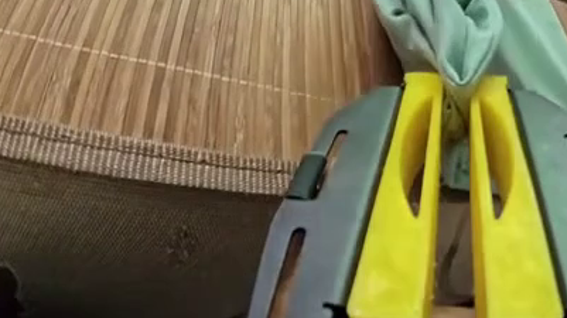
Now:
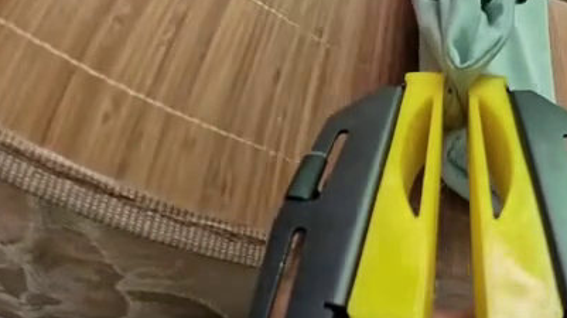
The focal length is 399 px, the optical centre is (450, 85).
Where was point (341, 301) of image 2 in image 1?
on the gripper
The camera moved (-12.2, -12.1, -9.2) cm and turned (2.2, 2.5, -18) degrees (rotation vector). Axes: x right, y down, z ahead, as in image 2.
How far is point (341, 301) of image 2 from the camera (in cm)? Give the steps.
In image 1: it moves with the camera, so can't triangulate
Estimated depth: about 6.3 cm
